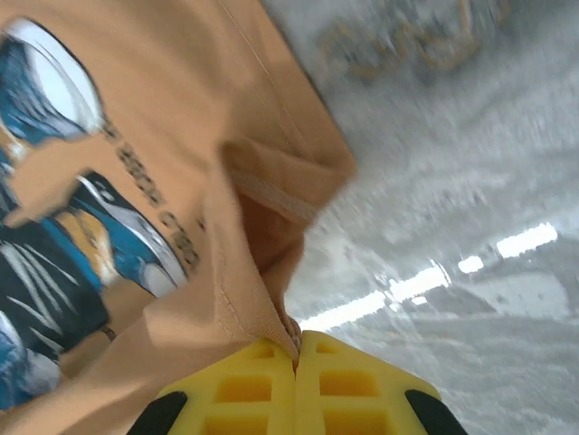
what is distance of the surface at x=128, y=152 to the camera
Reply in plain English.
It's 14.7 centimeters away.
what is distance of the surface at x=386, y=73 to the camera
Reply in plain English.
It's 11.6 centimeters away.
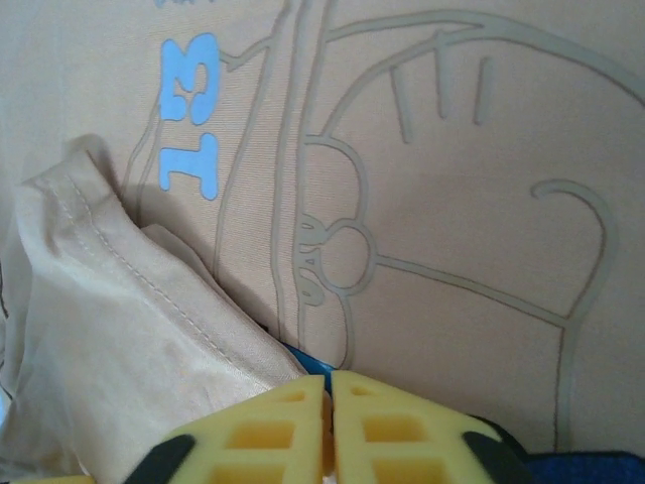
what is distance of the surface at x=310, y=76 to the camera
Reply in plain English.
It's 9.0 centimeters away.
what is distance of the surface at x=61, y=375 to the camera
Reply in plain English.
It's 17.0 centimeters away.
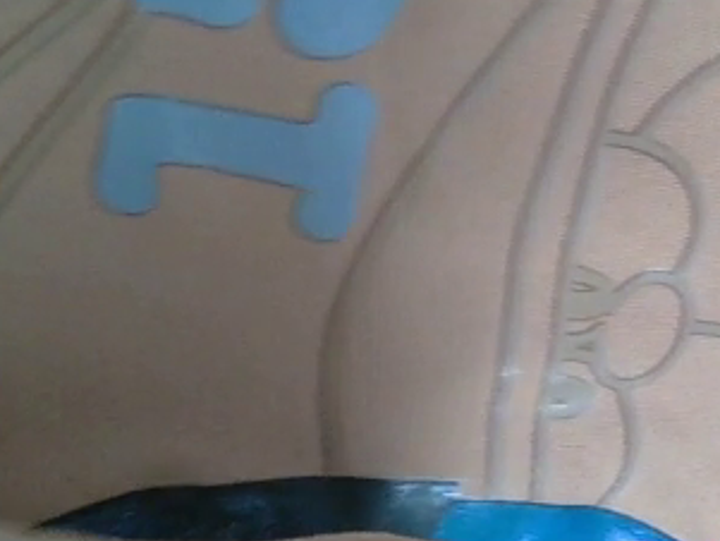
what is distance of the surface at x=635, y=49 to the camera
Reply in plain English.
It's 11.2 centimeters away.
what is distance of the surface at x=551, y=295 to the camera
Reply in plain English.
It's 12.1 centimeters away.
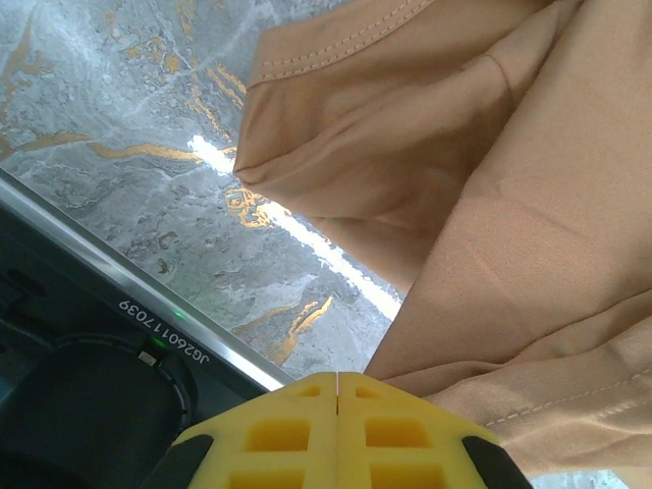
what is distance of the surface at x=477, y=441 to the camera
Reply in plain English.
It's 6.2 centimeters away.
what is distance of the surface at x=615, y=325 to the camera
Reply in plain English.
It's 11.8 centimeters away.
